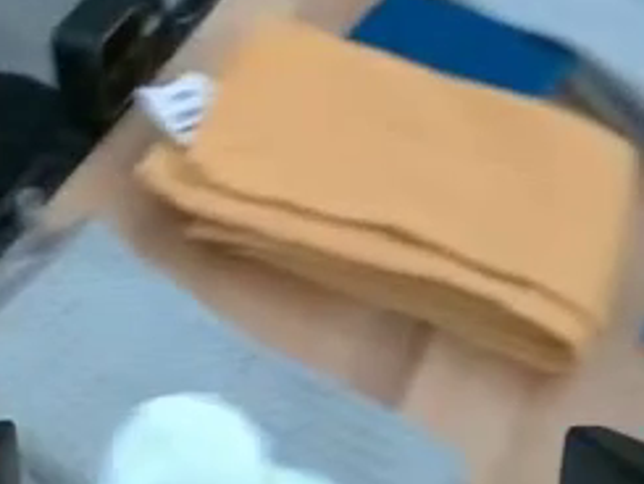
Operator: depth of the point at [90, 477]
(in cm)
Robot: 30.3 centimetres
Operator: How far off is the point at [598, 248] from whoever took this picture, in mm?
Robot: 390 millimetres
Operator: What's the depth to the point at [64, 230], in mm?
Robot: 375 millimetres
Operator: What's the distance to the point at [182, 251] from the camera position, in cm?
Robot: 39.3 centimetres
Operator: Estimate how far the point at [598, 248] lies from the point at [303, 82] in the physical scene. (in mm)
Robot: 158 millimetres
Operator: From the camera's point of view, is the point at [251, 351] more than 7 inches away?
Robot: Yep
